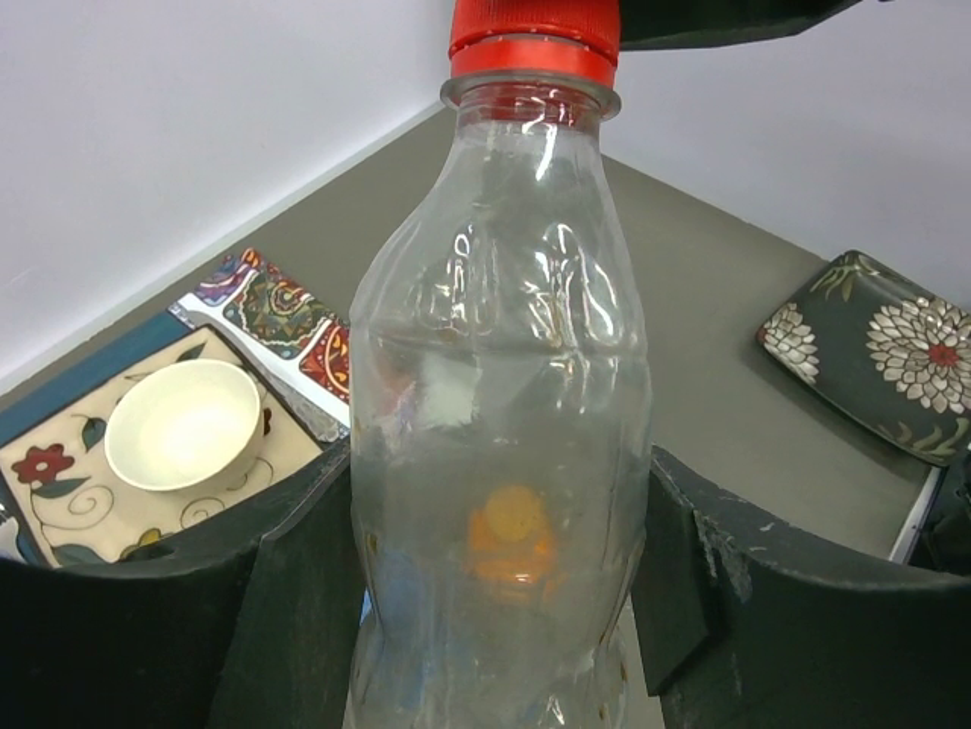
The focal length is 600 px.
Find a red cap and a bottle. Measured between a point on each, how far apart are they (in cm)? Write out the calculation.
Red cap: pixel (587, 23), depth ~ 8.7 cm
Bottle: pixel (501, 380), depth ~ 8.3 cm
Gap across the image ~ 5.4 cm
Depth gap = 8.7 - 8.3 = 0.4 cm
Total distance = sqrt(gap across the image**2 + depth gap**2) = sqrt(5.4**2 + 0.4**2) = 5.4 cm
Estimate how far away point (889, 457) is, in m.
0.520
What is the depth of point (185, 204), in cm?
64.5
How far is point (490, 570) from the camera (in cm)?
8.8
